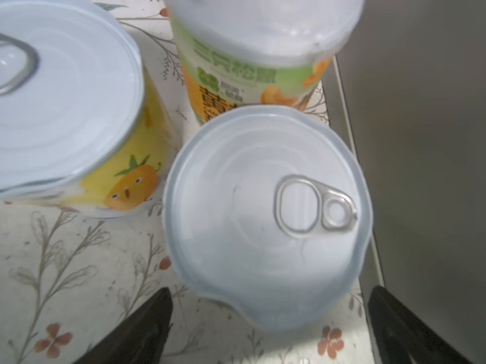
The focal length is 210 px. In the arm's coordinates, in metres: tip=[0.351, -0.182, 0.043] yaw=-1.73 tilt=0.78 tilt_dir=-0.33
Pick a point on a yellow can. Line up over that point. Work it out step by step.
Yellow can: pixel (58, 104)
Spot straight below the gripper: (268, 300)
Gap right in the picture ≈ -0.078 m
Gap up in the picture ≈ 0.065 m
Picture right, in the arm's axes = (cos(yaw), sin(yaw)) = (cos(-1.73), sin(-1.73)) = (-0.159, -0.987)
Picture up, in the arm's axes = (-sin(yaw), cos(yaw)) = (0.987, -0.159)
Move = gap right × picture right + gap up × picture up = -0.078 × (-0.159, -0.987) + 0.065 × (0.987, -0.159) = (0.077, 0.067) m
Goal = tip + move = (0.351, -0.182) + (0.077, 0.067) = (0.428, -0.115) m
Distance to move = √(0.077² + 0.067²) = 0.102 m
Lined up before the move (within 0.02 m)? 0.102 ≥ 0.02, so no
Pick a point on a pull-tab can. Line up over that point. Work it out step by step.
Pull-tab can: pixel (267, 214)
Spot straight below the gripper: (268, 300)
Gap right in the picture ≈ -0.005 m
Gap up in the picture ≈ 0.033 m
Picture right, in the arm's axes = (cos(yaw), sin(yaw)) = (cos(-1.73), sin(-1.73)) = (-0.159, -0.987)
Picture up, in the arm's axes = (-sin(yaw), cos(yaw)) = (0.987, -0.159)
Move = gap right × picture right + gap up × picture up = -0.005 × (-0.159, -0.987) + 0.033 × (0.987, -0.159) = (0.033, 0.000) m
Goal = tip + move = (0.351, -0.182) + (0.033, 0.000) = (0.384, -0.182) m
Distance to move = √(0.033² + 0.000²) = 0.033 m
Lined up before the move (within 0.02 m)? 0.033 ≥ 0.02, so no
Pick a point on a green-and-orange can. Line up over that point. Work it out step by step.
Green-and-orange can: pixel (256, 47)
Spot straight below the gripper: (268, 300)
Gap right in the picture ≈ -0.013 m
Gap up in the picture ≈ 0.077 m
Picture right, in the arm's axes = (cos(yaw), sin(yaw)) = (cos(-1.73), sin(-1.73)) = (-0.159, -0.987)
Picture up, in the arm's axes = (-sin(yaw), cos(yaw)) = (0.987, -0.159)
Move = gap right × picture right + gap up × picture up = -0.013 × (-0.159, -0.987) + 0.077 × (0.987, -0.159) = (0.078, 0.001) m
Goal = tip + move = (0.351, -0.182) + (0.078, 0.001) = (0.429, -0.181) m
Distance to move = √(0.078² + 0.001²) = 0.078 m
Lined up before the move (within 0.02 m)? 0.078 ≥ 0.02, so no
